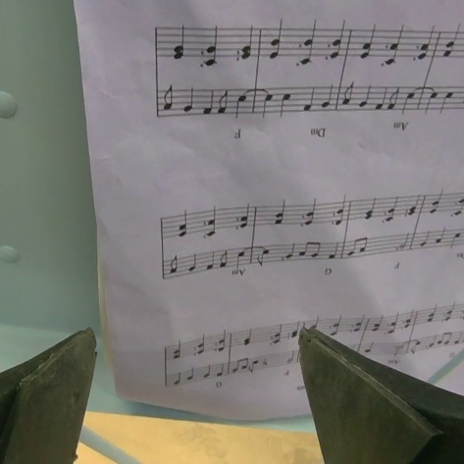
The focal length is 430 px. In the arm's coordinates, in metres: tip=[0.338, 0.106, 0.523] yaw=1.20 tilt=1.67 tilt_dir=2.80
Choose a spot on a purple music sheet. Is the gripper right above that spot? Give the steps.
Purple music sheet: at (330, 189)
Where the gripper would land: (180, 370)
Error right in the image ≈ 0.025 m
Error up in the image ≈ 0.021 m
Image right, in the arm's axes = (cos(yaw), sin(yaw)) = (cos(1.20), sin(1.20)) = (0.362, 0.932)
Image up, in the arm's axes = (-sin(yaw), cos(yaw)) = (-0.932, 0.362)
Move = error right × image right + error up × image up = 0.025 × (0.362, 0.932) + 0.021 × (-0.932, 0.362) = (-0.011, 0.031) m
Target = tip + move = (0.338, 0.106) + (-0.011, 0.031) = (0.327, 0.137) m
Length of the move = √((-0.011)² + 0.031²) = 0.033 m
Lined up (within 0.02 m)? 0.033 ≥ 0.02, so no
